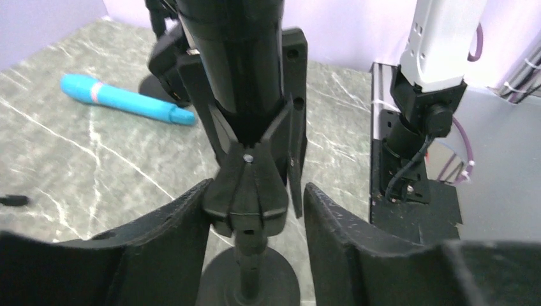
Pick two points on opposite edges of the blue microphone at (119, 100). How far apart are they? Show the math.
Actual span ≈ 23.4 cm
Edges: (61, 81), (192, 124)
Span in pixels = √((192 - 61)² + (124 - 81)²) = 138 px
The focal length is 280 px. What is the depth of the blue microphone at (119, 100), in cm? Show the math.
Distance from the camera = focal length × actual span / span in pixels = 280 × 23.4 / 138 = 47.5 cm
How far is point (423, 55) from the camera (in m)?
0.307
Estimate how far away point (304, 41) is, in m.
0.173
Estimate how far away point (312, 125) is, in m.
0.489
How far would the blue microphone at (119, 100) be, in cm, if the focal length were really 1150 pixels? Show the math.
Distance from the camera = focal length × actual span / span in pixels = 1150 × 23.4 / 138 = 195.0 cm
